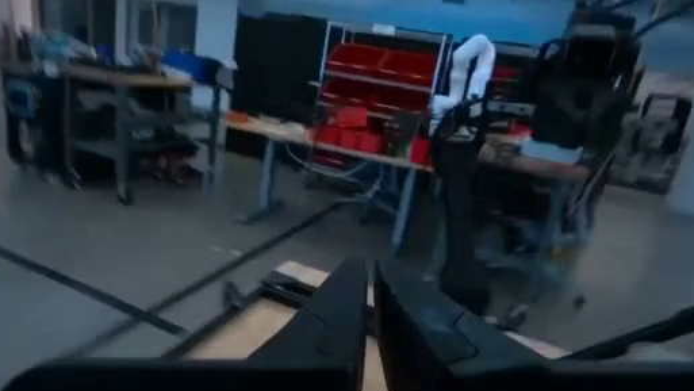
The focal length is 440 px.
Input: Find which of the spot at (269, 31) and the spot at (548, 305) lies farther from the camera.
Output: The spot at (269, 31)
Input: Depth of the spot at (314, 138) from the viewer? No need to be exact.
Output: 368 cm
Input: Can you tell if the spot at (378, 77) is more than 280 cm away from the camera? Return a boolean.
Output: True
